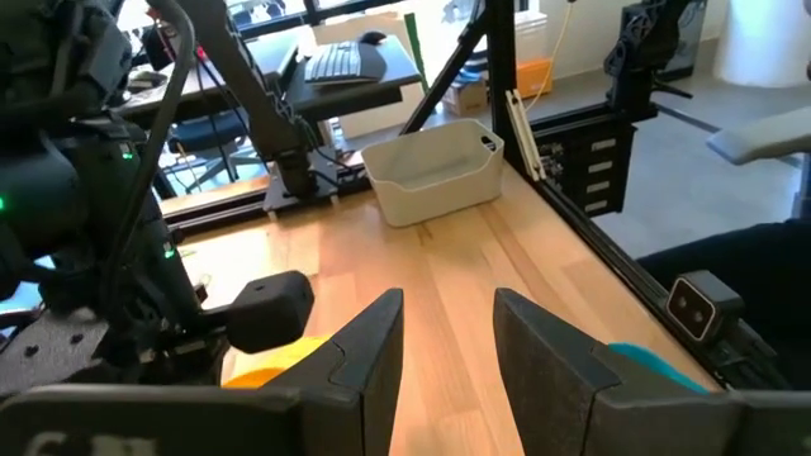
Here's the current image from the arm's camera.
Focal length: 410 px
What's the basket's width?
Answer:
0.189 meters
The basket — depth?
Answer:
0.689 meters
